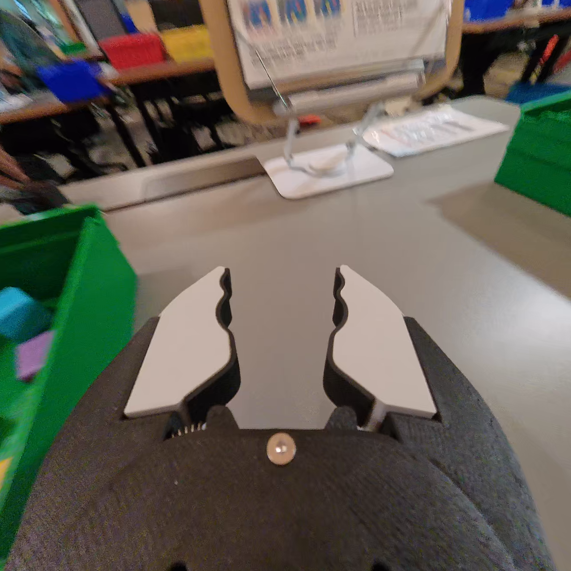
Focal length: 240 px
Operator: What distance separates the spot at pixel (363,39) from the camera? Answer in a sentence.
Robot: The depth of the spot at pixel (363,39) is 0.304 metres.
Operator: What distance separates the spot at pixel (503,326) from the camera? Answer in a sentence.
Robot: The depth of the spot at pixel (503,326) is 0.238 metres.
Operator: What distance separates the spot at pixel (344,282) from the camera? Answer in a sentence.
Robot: The depth of the spot at pixel (344,282) is 0.110 metres.
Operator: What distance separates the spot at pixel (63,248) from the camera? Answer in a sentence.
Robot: The depth of the spot at pixel (63,248) is 0.281 metres.
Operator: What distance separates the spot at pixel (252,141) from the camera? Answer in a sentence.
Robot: The depth of the spot at pixel (252,141) is 2.614 metres.
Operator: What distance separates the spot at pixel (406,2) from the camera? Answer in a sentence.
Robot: The depth of the spot at pixel (406,2) is 0.301 metres.
